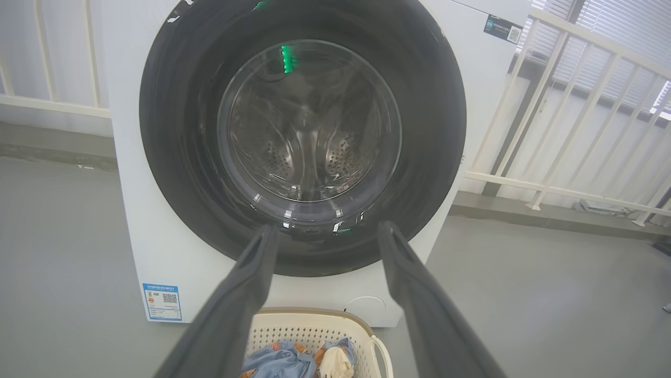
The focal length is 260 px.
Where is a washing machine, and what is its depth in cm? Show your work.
Location: (301, 108)
Edges: (118, 163), (468, 163)
Size in the image = 468 − 118 = 350 px
True size ≈ 59.2 cm
Depth = focal length × true size / size in the image = 260 × 59.2 / 350 = 44.0 cm
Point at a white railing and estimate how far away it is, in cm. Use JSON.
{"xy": [541, 185], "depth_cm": 162.5}
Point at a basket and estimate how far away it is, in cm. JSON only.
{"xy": [306, 326], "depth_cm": 53.6}
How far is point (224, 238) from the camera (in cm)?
43.9
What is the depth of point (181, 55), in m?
0.32
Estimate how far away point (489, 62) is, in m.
0.40
